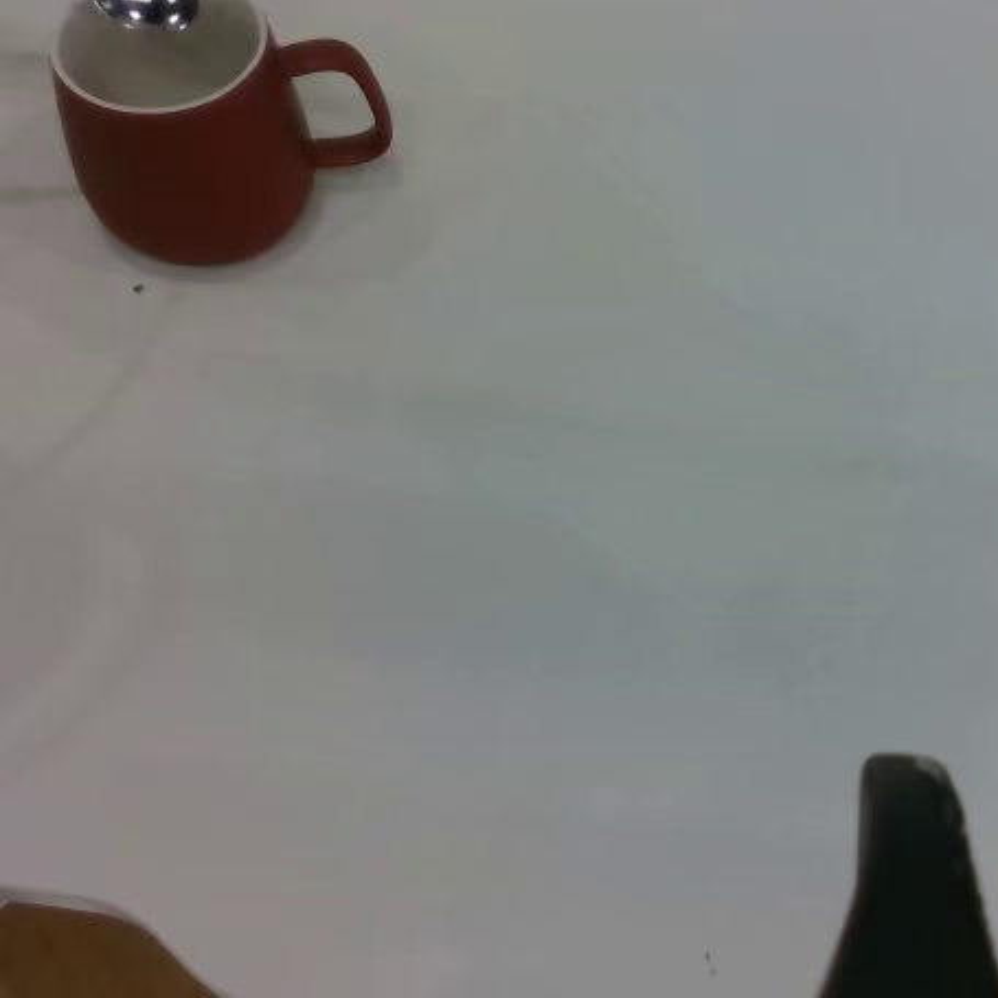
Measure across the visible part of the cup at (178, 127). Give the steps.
Physical span: about 12.5 cm
Endpoints: (68, 150), (377, 86)
Apparent span = sqrt((377 - 68)^2 + (150 - 86)^2) = 316 px
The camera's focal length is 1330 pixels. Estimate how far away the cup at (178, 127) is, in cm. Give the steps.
Depth = focal length * physical span / apparent span = 1330 * 12.5 / 316 = 52.6 cm
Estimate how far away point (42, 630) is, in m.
0.483
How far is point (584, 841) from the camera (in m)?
0.459
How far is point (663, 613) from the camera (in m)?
0.504
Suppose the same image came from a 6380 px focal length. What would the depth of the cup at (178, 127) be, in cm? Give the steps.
Depth = focal length * physical span / apparent span = 6380 * 12.5 / 316 = 252.4 cm
